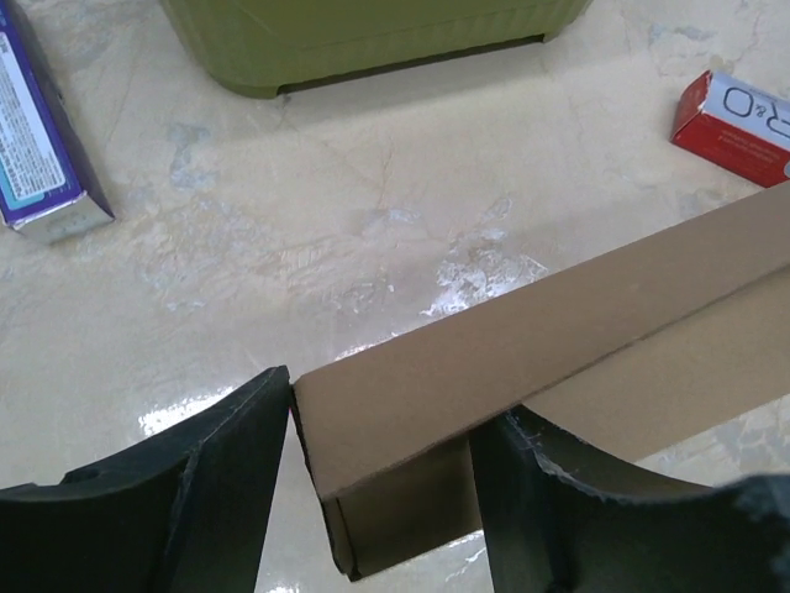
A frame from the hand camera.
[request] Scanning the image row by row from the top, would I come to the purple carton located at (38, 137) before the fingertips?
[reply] yes
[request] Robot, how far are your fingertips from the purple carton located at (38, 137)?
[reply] 30.1cm
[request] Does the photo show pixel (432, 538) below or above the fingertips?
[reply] below
